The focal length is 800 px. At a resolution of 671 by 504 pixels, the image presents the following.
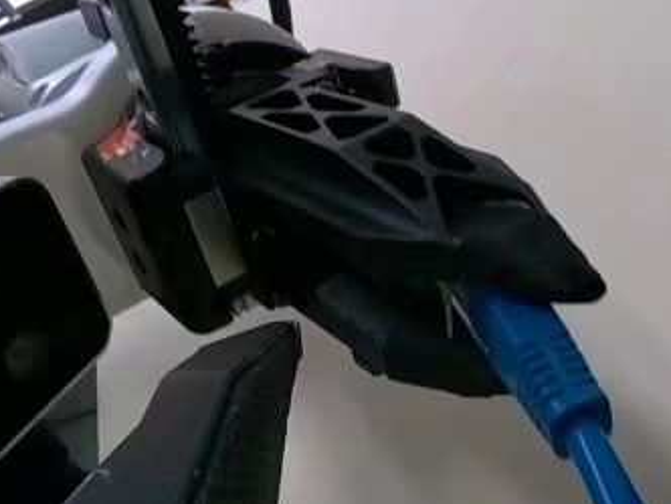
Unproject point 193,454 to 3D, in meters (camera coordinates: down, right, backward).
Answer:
(0.017, -0.012, -0.069)

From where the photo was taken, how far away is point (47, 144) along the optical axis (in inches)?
6.77

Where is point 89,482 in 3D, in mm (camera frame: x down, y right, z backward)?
(19, -20, -67)

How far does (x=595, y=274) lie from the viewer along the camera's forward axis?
111 millimetres

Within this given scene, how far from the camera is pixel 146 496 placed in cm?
6.5

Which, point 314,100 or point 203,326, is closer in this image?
point 314,100

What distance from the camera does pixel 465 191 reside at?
11.9 cm

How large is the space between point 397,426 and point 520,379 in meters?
0.150

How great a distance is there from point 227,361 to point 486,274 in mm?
42

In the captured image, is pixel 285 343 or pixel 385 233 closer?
pixel 285 343

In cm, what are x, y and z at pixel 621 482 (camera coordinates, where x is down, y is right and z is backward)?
(2.7, 3.4, -9.1)

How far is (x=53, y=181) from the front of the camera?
177mm

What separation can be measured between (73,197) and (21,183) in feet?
0.081

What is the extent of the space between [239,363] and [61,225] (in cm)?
8.7

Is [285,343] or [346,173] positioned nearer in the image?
[285,343]

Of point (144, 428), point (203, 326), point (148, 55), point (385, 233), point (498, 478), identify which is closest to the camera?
point (144, 428)

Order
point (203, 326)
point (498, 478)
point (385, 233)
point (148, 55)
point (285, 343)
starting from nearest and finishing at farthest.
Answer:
point (285, 343)
point (385, 233)
point (148, 55)
point (203, 326)
point (498, 478)

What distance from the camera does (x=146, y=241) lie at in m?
0.160

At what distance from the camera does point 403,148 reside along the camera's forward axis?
5.21 inches

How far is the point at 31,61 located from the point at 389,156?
10.4 cm

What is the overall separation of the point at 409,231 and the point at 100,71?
0.093m

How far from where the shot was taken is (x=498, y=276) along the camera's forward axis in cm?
11.1

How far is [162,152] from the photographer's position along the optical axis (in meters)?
0.156
